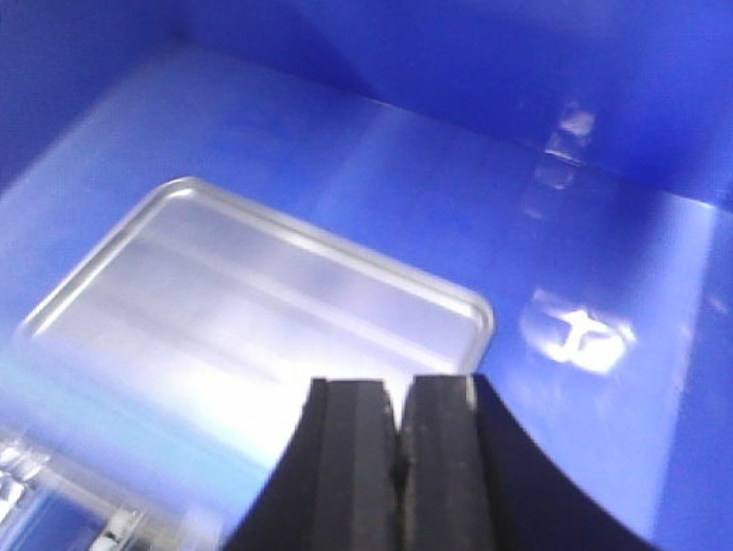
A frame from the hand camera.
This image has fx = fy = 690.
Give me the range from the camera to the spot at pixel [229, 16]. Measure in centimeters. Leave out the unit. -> 50.3
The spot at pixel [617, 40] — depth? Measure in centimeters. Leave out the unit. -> 36.7
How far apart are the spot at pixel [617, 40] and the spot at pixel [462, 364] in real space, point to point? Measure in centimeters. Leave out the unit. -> 19.7
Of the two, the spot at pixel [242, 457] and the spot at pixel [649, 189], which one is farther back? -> spot at pixel [649, 189]
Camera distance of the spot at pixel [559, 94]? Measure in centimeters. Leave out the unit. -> 42.2
